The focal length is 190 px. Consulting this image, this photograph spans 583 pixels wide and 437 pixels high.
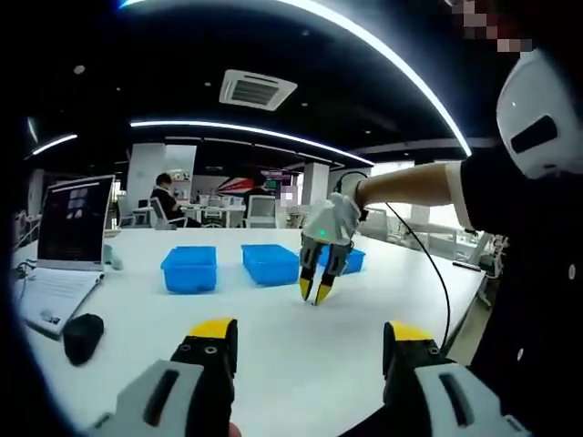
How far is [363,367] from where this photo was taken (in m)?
0.189

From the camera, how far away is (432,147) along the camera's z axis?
10.010 ft

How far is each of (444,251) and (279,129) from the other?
3.743 metres

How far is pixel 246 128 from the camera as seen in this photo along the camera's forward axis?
330.8cm

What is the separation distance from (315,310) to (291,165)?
552.1cm

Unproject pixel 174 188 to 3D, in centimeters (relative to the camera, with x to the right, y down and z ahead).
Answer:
(-266.4, -97.7, 315.4)

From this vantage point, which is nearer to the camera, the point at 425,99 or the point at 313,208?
the point at 313,208

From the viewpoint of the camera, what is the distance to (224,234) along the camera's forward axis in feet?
3.042

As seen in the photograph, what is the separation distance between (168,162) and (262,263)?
421.0 centimetres

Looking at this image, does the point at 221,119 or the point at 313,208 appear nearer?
the point at 313,208

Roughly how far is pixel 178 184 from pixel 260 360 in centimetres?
412.0

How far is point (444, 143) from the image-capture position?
110.72 inches

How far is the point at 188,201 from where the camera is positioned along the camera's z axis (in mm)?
3336

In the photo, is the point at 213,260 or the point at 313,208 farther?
the point at 213,260

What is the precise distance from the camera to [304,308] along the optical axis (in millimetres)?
333

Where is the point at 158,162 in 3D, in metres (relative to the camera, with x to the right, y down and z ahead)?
(-3.660, -1.826, 3.460)

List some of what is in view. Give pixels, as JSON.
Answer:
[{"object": "cable", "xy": [436, 264]}, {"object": "black mouse", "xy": [83, 336]}, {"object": "open laptop", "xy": [76, 222]}]

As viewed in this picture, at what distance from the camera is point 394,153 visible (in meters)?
4.155
